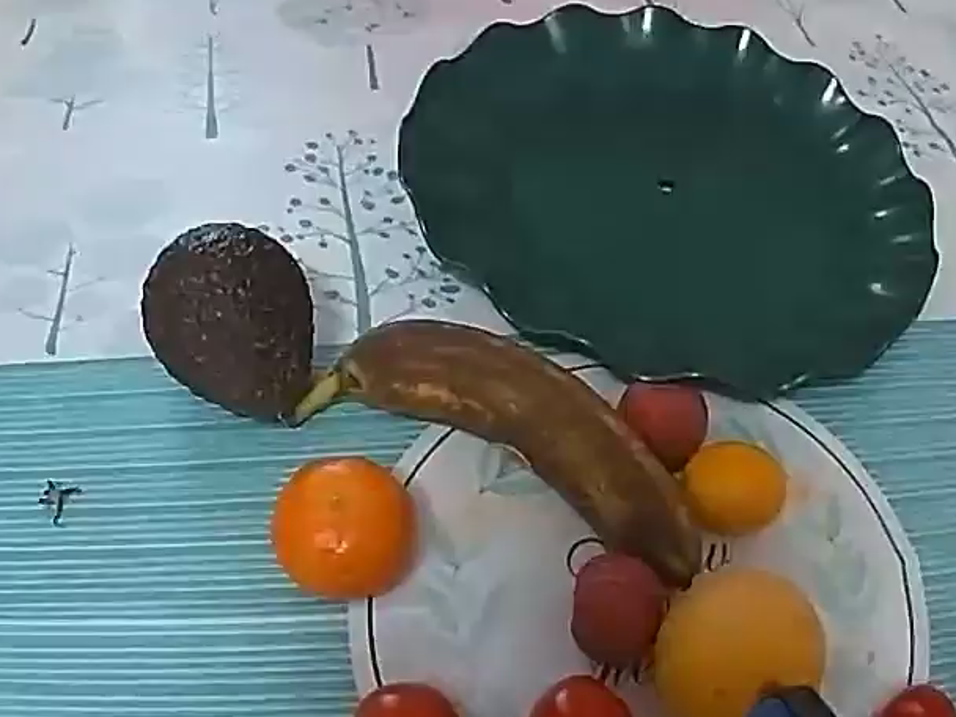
If something struck the dark avocado on its left as seen in the photo, would the dark avocado move toward the edge or the middle of the frame?
(a) the middle (b) the edge
Answer:
a
Which way should the dark avocado slide to reach the nearer side edge of the photo, left or right?
(a) left (b) right
Answer:
a
